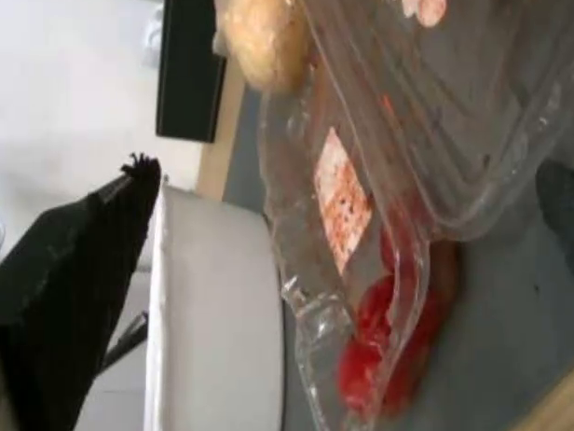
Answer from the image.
How far off is the spot at <462, 87> from whoever took this picture? I need it in cm. 16.5 centimetres
Tell me the distance from the viewpoint to the spot at <341, 174>. I need it in cm. 25.3 centimetres
Would you say the spot at <154, 142> lies more than 180 centimetres from where the camera is? Answer yes or no. no
camera to the spot at <437, 371> distance pls
I need it in cm. 18.1 centimetres
Is the spot at <557, 394> more distant from the camera than 9 centimetres? Answer yes or no. yes
I'd like the distance from the camera to the spot at <71, 54>. I need it in cm. 79.1 centimetres
